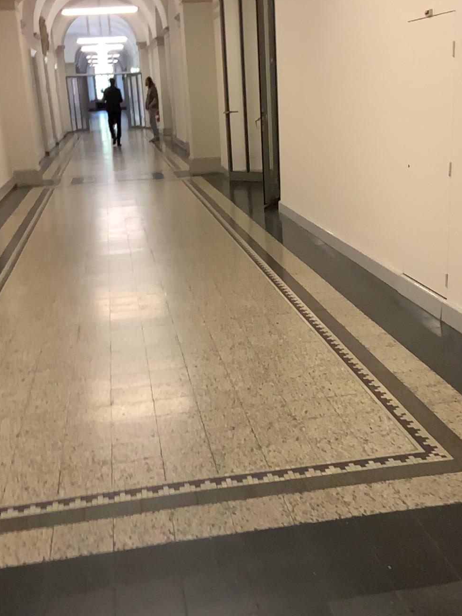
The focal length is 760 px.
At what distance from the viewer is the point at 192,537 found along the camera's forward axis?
8.18 ft

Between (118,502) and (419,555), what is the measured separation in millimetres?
1071

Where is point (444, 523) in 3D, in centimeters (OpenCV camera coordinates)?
(70, 71, 248)

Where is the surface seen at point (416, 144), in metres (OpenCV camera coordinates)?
(1.15, -1.01, 4.68)

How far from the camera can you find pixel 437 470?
9.25 ft

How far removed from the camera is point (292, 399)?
11.7 feet

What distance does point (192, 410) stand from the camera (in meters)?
3.50

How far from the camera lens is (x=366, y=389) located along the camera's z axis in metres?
3.62

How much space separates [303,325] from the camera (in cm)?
459

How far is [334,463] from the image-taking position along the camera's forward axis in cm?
292

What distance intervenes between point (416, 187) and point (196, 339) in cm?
168

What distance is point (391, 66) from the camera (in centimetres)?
489

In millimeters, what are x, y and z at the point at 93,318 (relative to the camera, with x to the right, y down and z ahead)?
(-898, 68, 4977)

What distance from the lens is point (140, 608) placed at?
2.16 m
